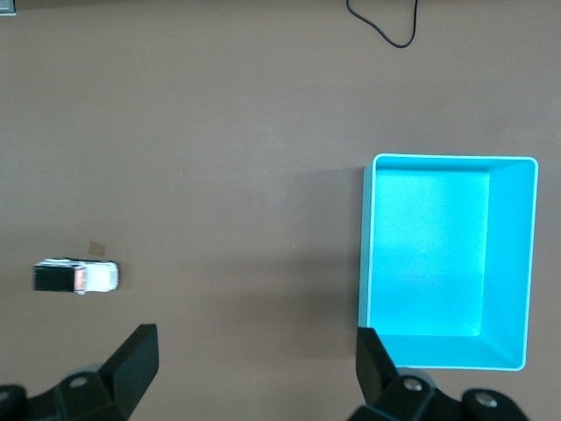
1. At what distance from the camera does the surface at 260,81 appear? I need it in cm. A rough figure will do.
The surface at 260,81 sits about 59 cm away.
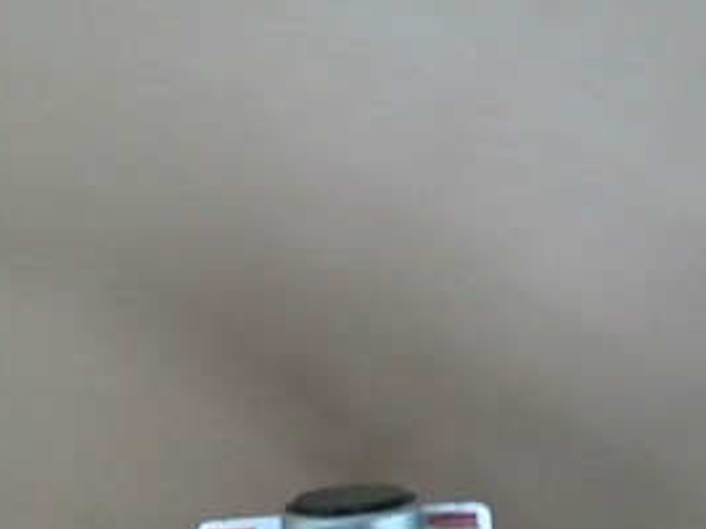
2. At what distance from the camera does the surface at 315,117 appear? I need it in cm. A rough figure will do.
The surface at 315,117 sits about 31 cm away.
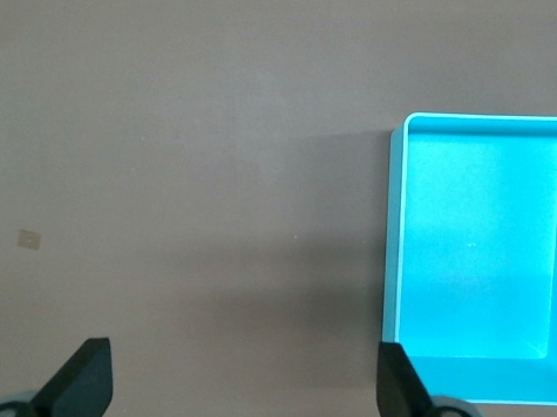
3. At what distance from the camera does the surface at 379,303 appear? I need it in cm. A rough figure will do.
The surface at 379,303 sits about 60 cm away.
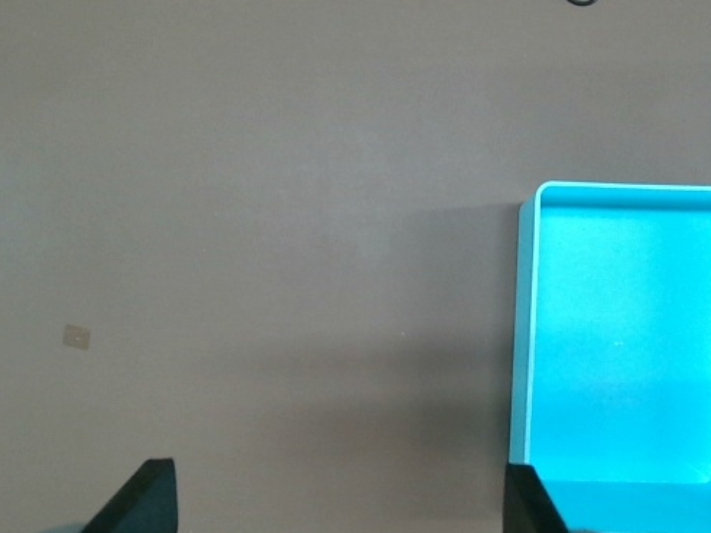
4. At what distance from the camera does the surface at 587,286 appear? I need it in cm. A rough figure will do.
The surface at 587,286 sits about 58 cm away.
